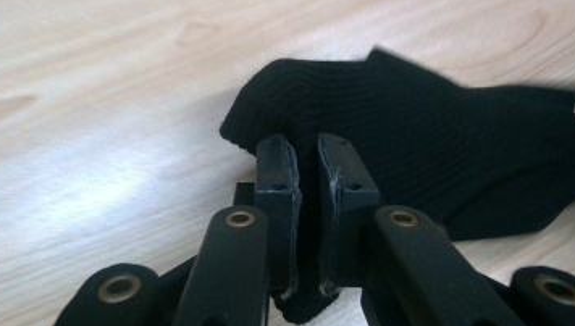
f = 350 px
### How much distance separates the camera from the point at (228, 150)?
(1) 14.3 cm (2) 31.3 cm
1

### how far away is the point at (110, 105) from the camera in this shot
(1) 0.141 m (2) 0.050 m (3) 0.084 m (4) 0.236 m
1

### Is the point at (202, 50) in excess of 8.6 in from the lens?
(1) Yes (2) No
2

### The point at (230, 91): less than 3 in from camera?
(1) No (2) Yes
1

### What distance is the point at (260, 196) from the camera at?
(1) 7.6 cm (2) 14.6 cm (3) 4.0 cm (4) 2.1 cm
1

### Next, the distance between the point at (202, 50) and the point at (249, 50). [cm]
2.1 cm.

